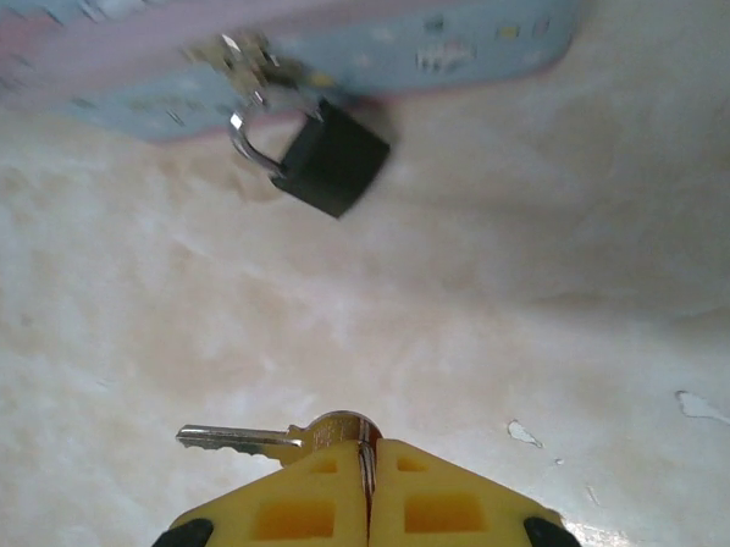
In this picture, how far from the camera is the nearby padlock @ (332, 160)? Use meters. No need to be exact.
0.15
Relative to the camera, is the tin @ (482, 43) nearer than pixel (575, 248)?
yes
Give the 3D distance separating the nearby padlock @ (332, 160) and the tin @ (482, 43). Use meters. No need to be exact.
0.06
